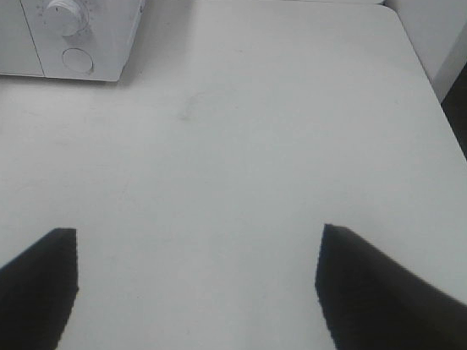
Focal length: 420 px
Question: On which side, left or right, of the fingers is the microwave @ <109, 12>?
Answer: left

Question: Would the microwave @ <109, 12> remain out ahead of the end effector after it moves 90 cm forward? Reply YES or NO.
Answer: NO

